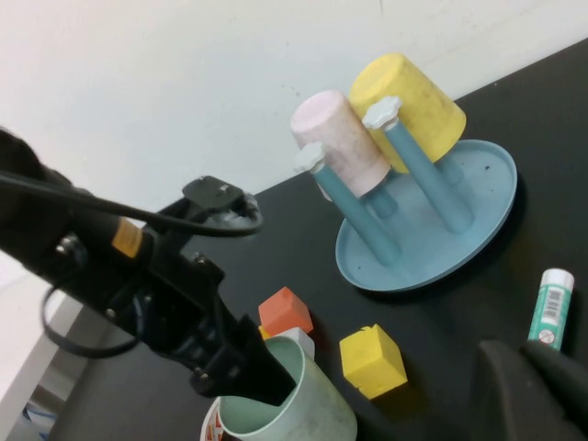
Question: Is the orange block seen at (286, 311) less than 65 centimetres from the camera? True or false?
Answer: True.

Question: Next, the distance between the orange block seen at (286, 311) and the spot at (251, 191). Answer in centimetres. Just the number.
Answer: 35.3

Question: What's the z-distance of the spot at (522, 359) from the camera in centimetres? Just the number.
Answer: 10.1

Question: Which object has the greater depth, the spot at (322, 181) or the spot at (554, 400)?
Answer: spot at (322, 181)

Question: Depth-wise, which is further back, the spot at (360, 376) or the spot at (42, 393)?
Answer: spot at (42, 393)

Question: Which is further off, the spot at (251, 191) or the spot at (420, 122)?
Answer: spot at (251, 191)

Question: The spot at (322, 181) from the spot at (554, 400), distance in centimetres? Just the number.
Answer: 36.3

